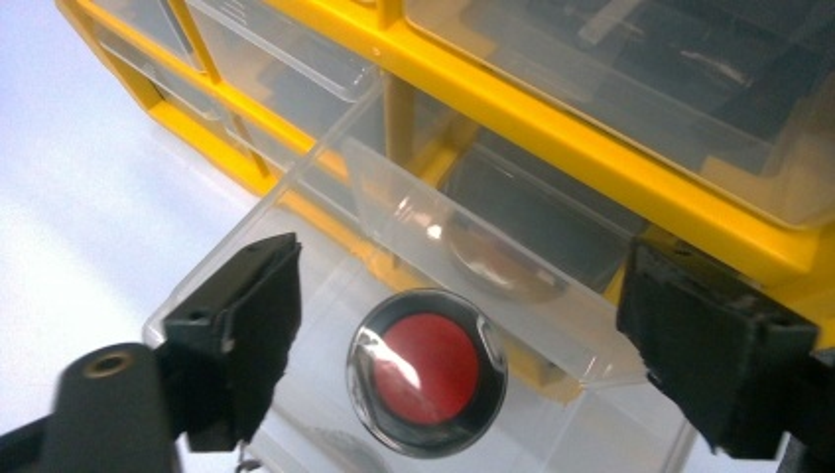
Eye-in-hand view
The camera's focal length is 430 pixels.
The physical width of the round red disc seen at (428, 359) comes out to 4.0 cm.
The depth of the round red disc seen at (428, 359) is 16.6 cm.
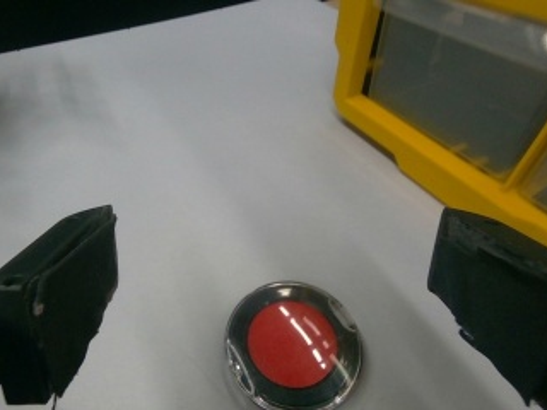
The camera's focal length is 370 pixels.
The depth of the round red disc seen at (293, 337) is 16.8 cm.
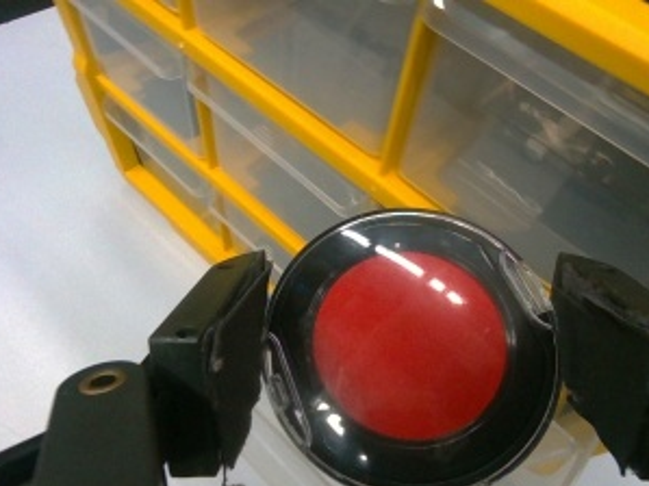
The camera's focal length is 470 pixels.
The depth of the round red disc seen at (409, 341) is 8.5 cm.
